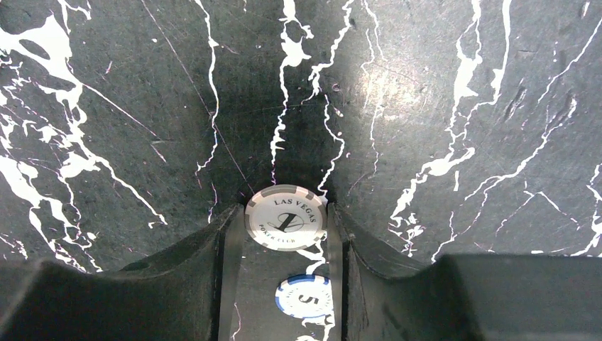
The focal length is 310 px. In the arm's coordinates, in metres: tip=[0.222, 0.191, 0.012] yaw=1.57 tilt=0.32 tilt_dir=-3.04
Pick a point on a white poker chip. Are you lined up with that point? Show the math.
White poker chip: at (285, 212)
Spot straight below the gripper: (285, 210)
Error right in the picture ≈ 0.001 m
Error up in the picture ≈ 0.002 m
Picture right, in the arm's axes = (cos(yaw), sin(yaw)) = (cos(1.57), sin(1.57)) = (0.001, 1.000)
Picture up, in the arm's axes = (-sin(yaw), cos(yaw)) = (-1.000, 0.001)
Move = error right * picture right + error up * picture up = 0.001 * (0.001, 1.000) + 0.002 * (-1.000, 0.001) = (-0.002, 0.001) m
Goal = tip + move = (0.222, 0.191) + (-0.002, 0.001) = (0.220, 0.192) m
Distance to move = sqrt((-0.002)^2 + 0.001^2) = 0.002 m
Lined up (within 0.02 m)? 0.002 < 0.02, so yes
